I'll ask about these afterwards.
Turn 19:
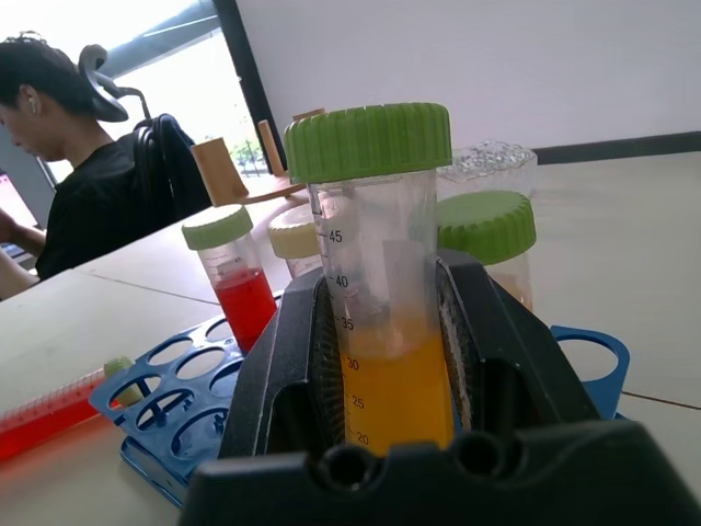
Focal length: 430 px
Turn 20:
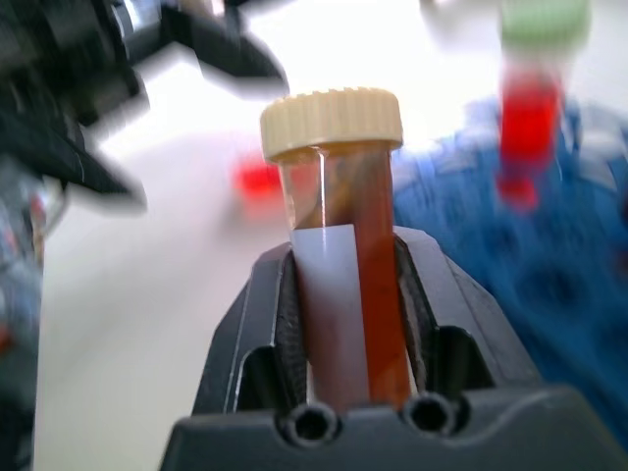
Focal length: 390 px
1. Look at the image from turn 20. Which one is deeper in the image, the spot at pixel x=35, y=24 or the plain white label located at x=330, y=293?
the spot at pixel x=35, y=24
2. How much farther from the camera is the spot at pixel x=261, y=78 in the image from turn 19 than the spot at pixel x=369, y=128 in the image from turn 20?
861 millimeters
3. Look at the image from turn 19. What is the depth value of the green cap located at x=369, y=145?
about 76 millimeters
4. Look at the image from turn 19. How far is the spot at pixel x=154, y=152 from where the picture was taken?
about 1062 millimeters
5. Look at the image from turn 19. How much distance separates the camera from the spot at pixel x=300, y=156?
about 82 millimeters
